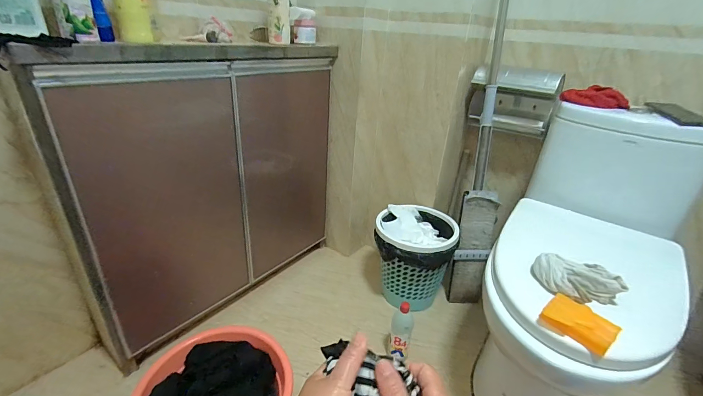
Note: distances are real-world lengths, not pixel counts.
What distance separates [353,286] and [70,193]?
0.876 m

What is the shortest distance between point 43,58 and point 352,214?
962 mm

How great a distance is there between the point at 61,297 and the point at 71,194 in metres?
0.427

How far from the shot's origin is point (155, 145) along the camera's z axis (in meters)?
0.787

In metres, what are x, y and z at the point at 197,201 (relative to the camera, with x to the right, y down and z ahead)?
(-0.423, 0.010, 0.908)

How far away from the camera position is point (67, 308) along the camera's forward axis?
2.905 ft

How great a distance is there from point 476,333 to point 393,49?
96.2cm

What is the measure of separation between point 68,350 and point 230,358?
479mm

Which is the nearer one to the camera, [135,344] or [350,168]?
[135,344]

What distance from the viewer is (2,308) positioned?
81.1 centimetres

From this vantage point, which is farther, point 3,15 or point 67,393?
point 67,393

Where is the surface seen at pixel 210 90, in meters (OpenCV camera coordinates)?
(-0.354, -0.269, 0.827)

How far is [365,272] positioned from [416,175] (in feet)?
1.453

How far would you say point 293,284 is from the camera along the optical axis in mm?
1223

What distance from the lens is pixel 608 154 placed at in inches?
33.05

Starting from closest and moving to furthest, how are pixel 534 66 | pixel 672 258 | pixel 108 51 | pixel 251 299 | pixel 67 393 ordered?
pixel 108 51
pixel 672 258
pixel 67 393
pixel 534 66
pixel 251 299

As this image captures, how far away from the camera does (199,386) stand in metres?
0.774

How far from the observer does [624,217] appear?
841mm

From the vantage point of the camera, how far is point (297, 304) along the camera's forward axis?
1.129 metres

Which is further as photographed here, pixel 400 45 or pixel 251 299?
pixel 251 299

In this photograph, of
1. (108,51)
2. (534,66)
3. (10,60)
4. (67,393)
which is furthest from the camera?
(534,66)

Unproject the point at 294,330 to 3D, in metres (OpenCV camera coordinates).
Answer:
(-0.176, 0.405, 1.013)

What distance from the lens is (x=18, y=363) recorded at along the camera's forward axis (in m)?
0.848
